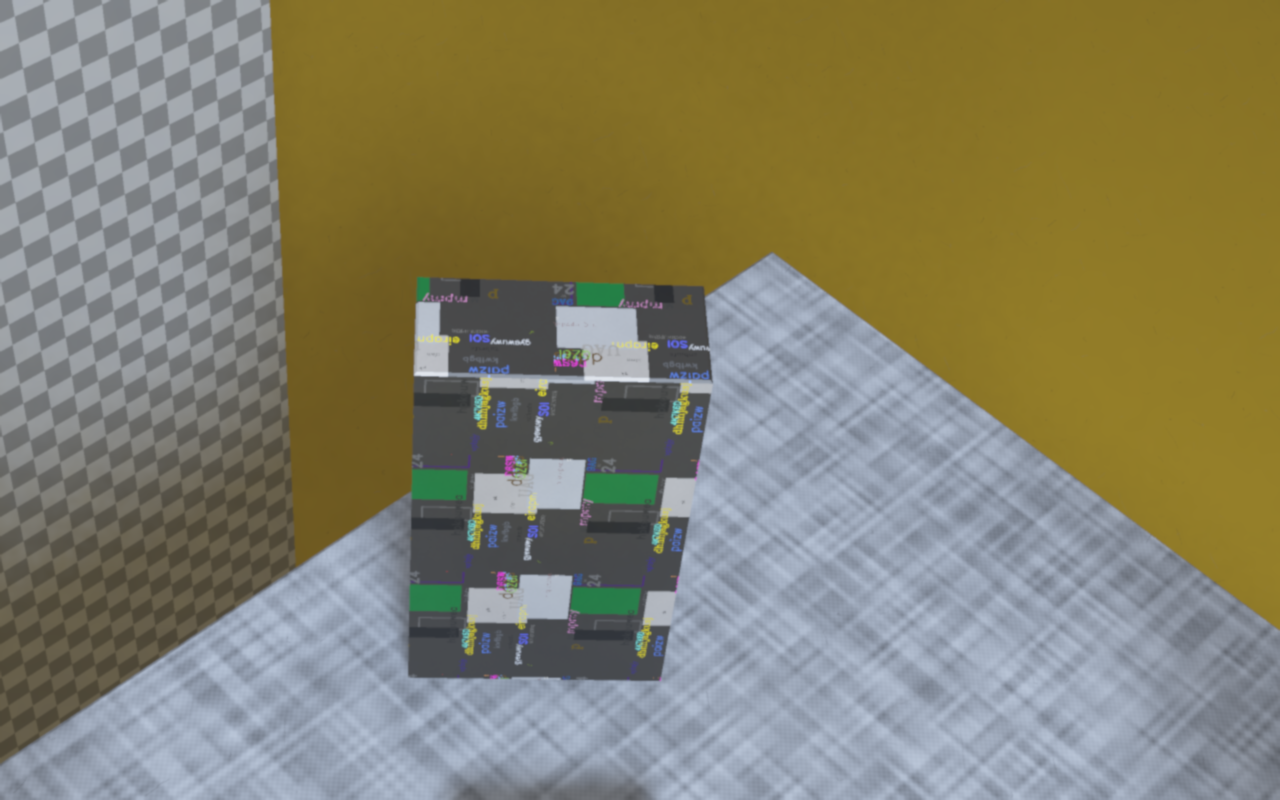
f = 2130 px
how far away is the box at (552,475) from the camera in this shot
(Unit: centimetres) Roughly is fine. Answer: 66 cm
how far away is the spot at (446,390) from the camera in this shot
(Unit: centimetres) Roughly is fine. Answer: 63 cm
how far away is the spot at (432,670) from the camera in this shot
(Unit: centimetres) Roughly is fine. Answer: 74 cm
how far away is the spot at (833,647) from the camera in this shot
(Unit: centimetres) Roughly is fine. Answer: 77 cm
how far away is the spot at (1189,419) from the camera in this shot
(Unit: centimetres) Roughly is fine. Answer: 196 cm
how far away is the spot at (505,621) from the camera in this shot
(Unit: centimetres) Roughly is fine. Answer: 72 cm
